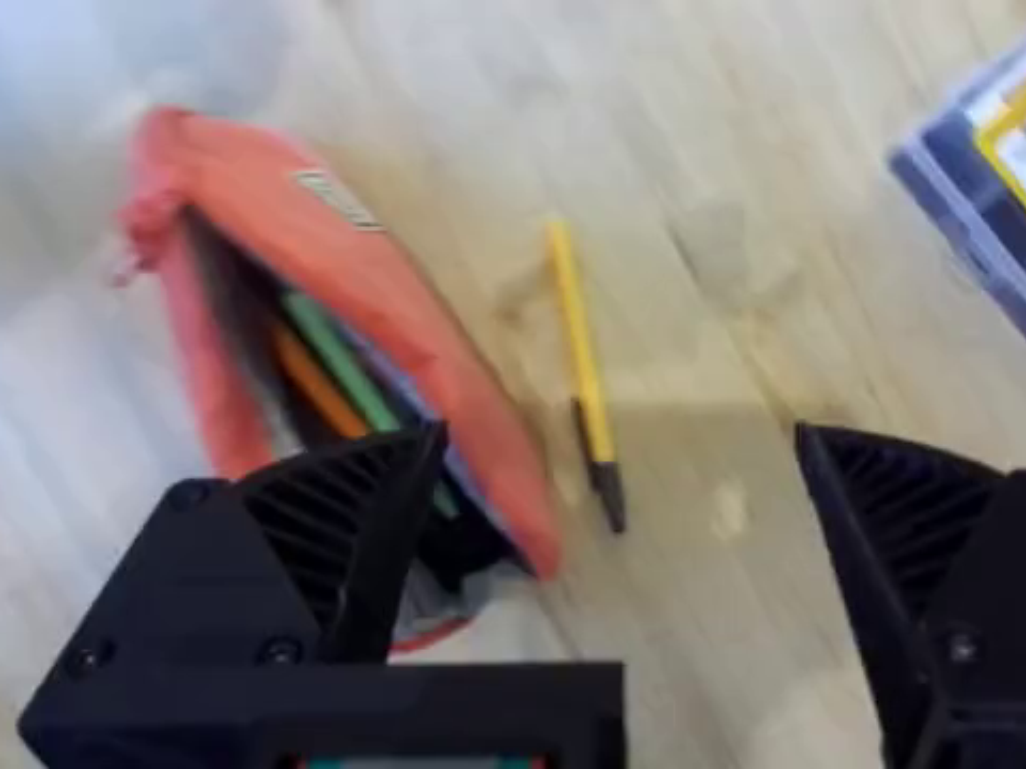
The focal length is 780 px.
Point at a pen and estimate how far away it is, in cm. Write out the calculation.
Position in the image: (588, 404)
Endpoints: (550, 224), (615, 533)
Size in pixels = √((615 − 550)² + (533 − 224)²) = 316 px
Real size ≈ 14.5 cm
Distance from the camera = focal length × real size ÷ size in pixels = 780 × 14.5 ÷ 316 = 35.8 cm
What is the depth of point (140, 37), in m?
0.348
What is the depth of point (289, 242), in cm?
28.2
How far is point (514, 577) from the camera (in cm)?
35.8
